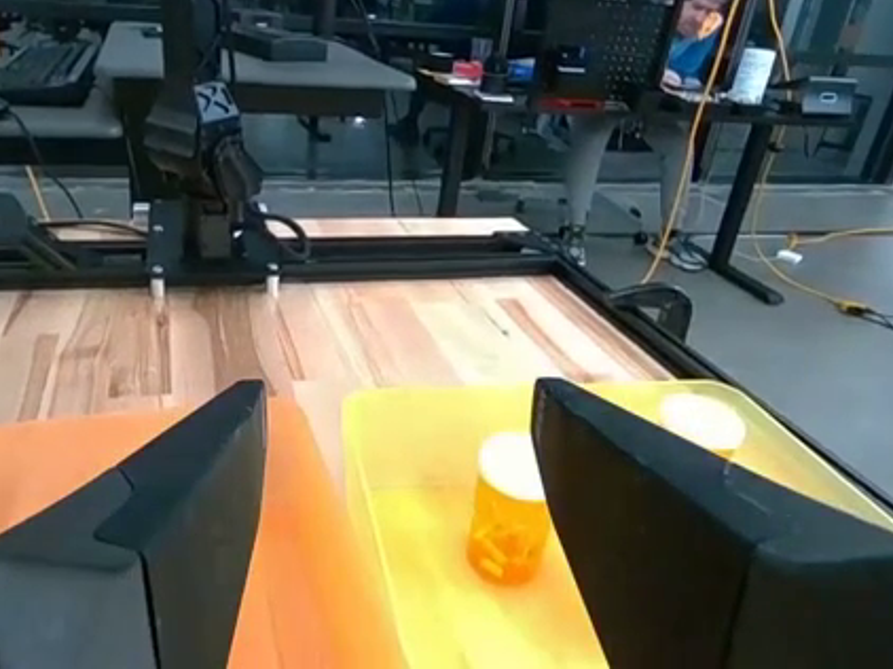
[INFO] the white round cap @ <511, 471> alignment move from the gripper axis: 2.7 in right; 5.7 in down.
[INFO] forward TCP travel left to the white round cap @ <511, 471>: 7.5 in.
